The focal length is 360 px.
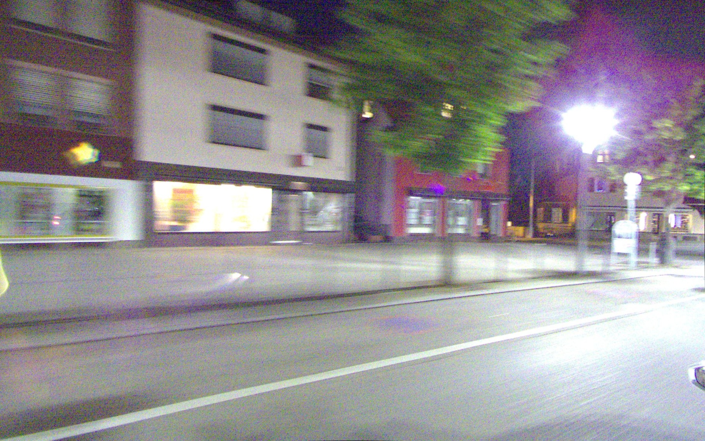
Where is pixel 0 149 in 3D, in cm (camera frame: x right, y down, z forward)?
(-1078, -216, 1100)

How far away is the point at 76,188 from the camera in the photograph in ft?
40.1

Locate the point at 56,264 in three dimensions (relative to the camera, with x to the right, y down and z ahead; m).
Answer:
(-7.67, 1.02, 9.28)

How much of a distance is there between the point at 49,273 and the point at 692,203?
48782 millimetres

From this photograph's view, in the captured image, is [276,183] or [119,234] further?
[276,183]

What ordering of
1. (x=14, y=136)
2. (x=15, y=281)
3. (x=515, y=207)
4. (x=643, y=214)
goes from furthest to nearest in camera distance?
(x=515, y=207) > (x=643, y=214) > (x=14, y=136) > (x=15, y=281)

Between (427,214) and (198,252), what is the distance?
13.9m

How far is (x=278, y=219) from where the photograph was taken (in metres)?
16.8

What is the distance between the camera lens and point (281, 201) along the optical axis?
18406mm

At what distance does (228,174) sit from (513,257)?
1213 cm

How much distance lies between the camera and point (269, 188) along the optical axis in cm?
1642

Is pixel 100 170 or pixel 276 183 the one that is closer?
pixel 100 170

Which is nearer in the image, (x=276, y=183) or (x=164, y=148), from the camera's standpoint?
(x=164, y=148)

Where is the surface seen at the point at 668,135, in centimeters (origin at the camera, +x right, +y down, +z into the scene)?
(1136, -306, 1309)

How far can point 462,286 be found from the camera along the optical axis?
7861 mm

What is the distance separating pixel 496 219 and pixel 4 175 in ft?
79.4

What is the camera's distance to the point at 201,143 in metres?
14.5

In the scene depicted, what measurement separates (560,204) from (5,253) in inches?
1787

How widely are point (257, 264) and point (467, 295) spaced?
6273mm

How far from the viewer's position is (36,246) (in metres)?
11.7

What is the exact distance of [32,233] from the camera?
37.6ft

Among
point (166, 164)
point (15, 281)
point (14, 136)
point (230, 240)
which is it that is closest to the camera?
point (15, 281)

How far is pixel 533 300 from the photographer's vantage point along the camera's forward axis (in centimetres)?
692
